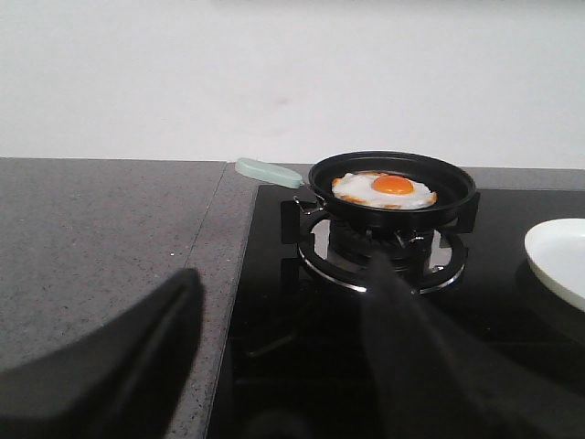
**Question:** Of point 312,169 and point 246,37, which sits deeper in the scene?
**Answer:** point 246,37

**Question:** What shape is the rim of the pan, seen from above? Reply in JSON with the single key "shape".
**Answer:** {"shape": "round"}

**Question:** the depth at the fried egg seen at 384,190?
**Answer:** 46.5 centimeters

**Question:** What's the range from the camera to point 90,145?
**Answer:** 73.3 centimeters

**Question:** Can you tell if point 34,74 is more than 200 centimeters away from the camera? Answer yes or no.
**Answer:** no

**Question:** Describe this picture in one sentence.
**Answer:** A black pan holding a fried egg sits on a black stove top, with part of a white plate at the right and a speckled grey counter at the left.

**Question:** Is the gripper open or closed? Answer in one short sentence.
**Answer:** The gripper looks open, with a gap between its two blurry fingers.

